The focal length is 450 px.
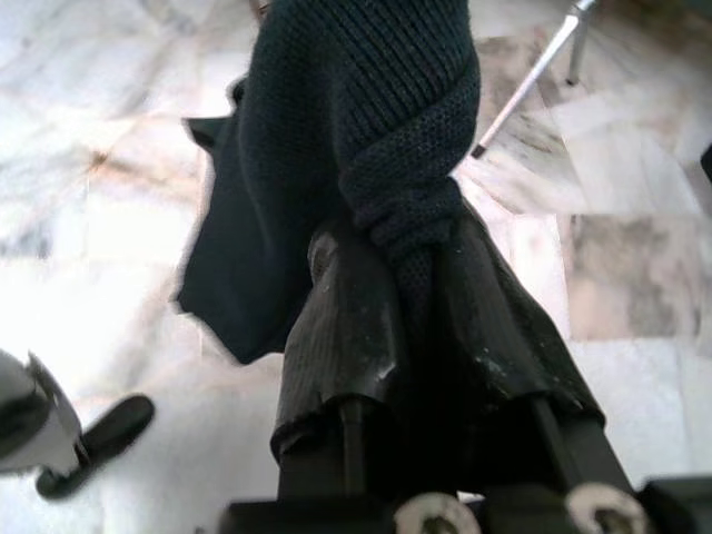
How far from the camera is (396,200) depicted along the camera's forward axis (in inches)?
2.67

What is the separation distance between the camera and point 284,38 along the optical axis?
75mm

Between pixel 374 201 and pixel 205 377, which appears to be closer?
pixel 374 201

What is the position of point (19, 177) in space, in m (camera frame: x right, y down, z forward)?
(-0.710, -0.177, 0.950)

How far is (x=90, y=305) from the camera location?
83.6 centimetres

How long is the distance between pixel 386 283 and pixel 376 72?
31mm

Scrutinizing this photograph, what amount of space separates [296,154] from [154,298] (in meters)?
0.857

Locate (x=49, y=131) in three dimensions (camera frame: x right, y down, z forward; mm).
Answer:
(-688, -291, 1010)

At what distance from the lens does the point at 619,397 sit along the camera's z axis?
86.0 cm

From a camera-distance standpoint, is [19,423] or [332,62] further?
[19,423]

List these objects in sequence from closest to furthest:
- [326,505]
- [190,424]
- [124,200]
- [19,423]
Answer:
1. [326,505]
2. [19,423]
3. [190,424]
4. [124,200]

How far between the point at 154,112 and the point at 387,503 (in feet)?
3.845

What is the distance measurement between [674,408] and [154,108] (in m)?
1.290

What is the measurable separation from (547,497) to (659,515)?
0.014 metres

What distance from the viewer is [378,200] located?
69 millimetres

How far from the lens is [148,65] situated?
44.53 inches

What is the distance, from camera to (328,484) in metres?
0.068

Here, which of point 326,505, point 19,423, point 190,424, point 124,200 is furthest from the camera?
point 124,200

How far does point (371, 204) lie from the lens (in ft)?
0.229

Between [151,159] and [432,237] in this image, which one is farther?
[151,159]

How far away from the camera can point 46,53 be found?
1115 mm

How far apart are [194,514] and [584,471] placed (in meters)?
0.773

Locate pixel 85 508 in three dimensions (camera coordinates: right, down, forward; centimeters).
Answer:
(-40.8, 37.5, 67.9)
